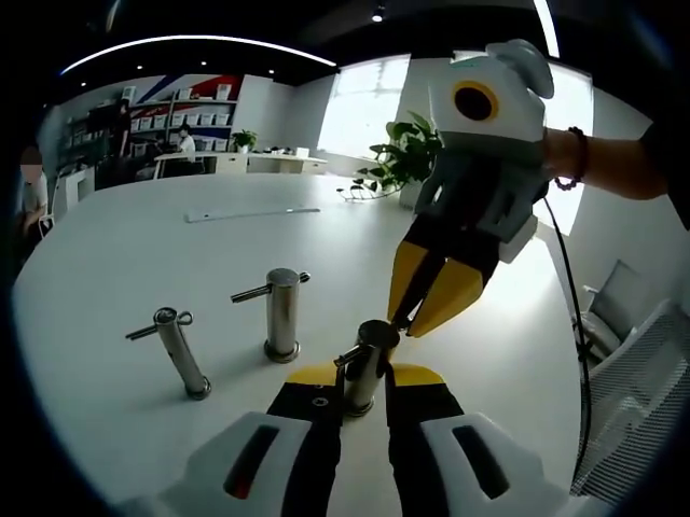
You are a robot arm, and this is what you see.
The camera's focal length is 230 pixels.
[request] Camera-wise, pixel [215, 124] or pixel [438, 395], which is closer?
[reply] pixel [438, 395]
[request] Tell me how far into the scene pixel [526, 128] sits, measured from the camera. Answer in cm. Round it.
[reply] about 8 cm
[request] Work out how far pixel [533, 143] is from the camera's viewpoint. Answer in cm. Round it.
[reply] about 9 cm
